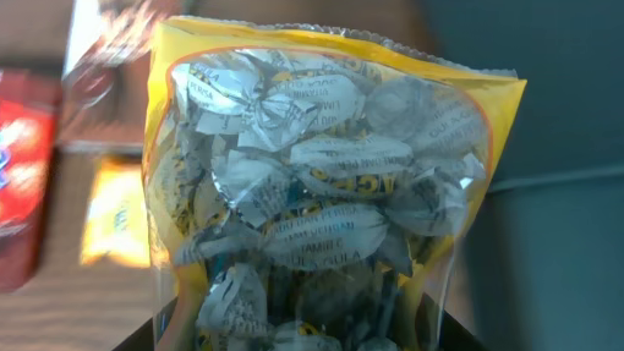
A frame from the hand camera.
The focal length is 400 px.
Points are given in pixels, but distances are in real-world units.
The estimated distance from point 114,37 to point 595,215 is 353 millimeters.
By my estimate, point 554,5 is 275 millimeters from the camera.
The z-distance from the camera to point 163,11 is 267 millimeters.
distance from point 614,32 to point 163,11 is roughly 299 millimeters
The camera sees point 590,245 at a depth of 276 millimeters.
